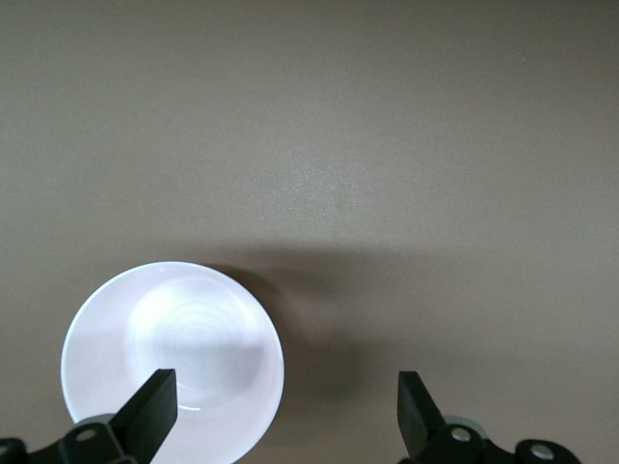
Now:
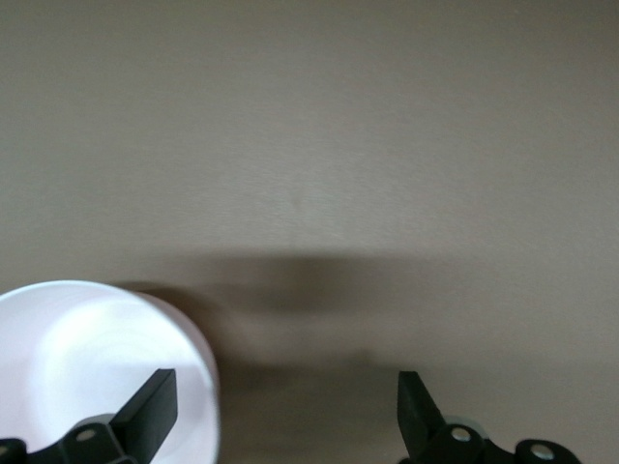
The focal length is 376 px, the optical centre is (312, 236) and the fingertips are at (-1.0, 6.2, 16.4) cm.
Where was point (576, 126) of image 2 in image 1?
[566, 153]
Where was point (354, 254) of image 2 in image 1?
[384, 250]
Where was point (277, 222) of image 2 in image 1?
[323, 222]
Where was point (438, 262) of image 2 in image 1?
[449, 259]
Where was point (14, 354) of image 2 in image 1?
[116, 319]
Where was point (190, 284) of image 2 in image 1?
[254, 268]
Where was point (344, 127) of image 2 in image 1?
[380, 146]
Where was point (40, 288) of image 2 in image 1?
[143, 268]
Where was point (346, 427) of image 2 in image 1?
[372, 391]
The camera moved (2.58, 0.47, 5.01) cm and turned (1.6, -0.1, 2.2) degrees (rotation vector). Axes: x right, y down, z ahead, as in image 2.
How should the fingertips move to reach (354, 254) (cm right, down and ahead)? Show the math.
Match in image 1: (384, 250)
Lens distortion: small
Corrected for the turn = (384, 250) rotated by (-1.6, 0.1, -2.2) degrees = (385, 258)
Shift in x = 385 − 354 = 31 px
Pixels from centre = 385 − 312 = 73 px
Depth = (focal length × move right − pixels from centre × move ahead) ÷ shift = (376 × 2.58 − 73 × 5.01) ÷ 31 = (970.08 − 365.73) ÷ 31 = 604.35 ÷ 31 = 19.5 cm
Right of the camera = (x − centre x) × depth ÷ focal length = (354 − 312) × 19.5 ÷ 376 = 2.2 cm
Down from the camera = (y − centre y) × depth ÷ focal length = (254 − 236) × 19.5 ÷ 376 = 0.9 cm
Offset = (right, down, depth) − fingertips = (2.2, 0.9, 19.5) − (-1.0, 6.2, 16.4) = (3.2, -5.3, 3.1) cm
Between the fingers? no
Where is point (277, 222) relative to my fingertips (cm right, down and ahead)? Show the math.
Match in image 1: (323, 222)
Lens distortion: small
Corrected for the turn = (323, 222) rotated by (-1.6, 0.1, -2.2) degrees = (323, 232)
Shift in x = 323 − 277 = 46 px
Pixels from centre = 323 − 312 = 11 px
Depth = (focal length × move right − pixels from centre × move ahead) ÷ shift = (376 × 2.58 − 11 × 5.01) ÷ 46 = (970.08 − 55.11) ÷ 46 = 914.97 ÷ 46 = 19.9 cm
Right of the camera = (x − centre x) × depth ÷ focal length = (277 − 312) × 19.9 ÷ 376 = -1.9 cm
Down from the camera = (y − centre y) × depth ÷ focal length = (222 − 236) × 19.9 ÷ 376 = -0.7 cm
Offset = (right, down, depth) − fingertips = (-1.9, -0.7, 19.9) − (-1.0, 6.2, 16.4) = (-0.9, -6.9, 3.5) cm
Between the fingers? no
